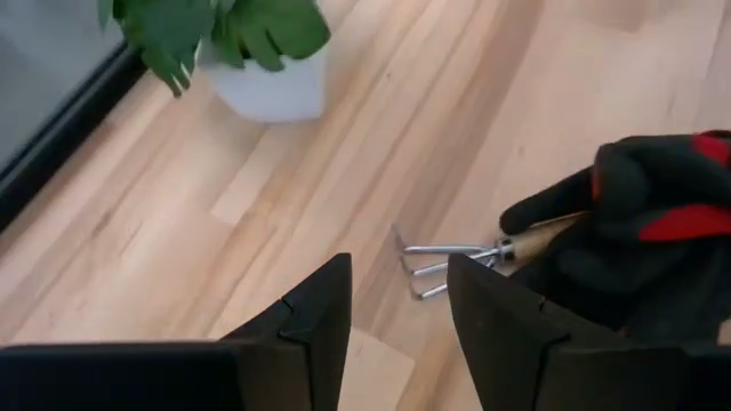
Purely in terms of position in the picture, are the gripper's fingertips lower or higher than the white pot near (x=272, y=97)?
lower
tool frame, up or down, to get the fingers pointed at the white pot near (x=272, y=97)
up
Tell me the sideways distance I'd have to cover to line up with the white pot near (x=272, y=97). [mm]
left by 72
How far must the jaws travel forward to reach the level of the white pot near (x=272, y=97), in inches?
5.8
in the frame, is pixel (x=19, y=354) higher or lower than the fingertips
lower
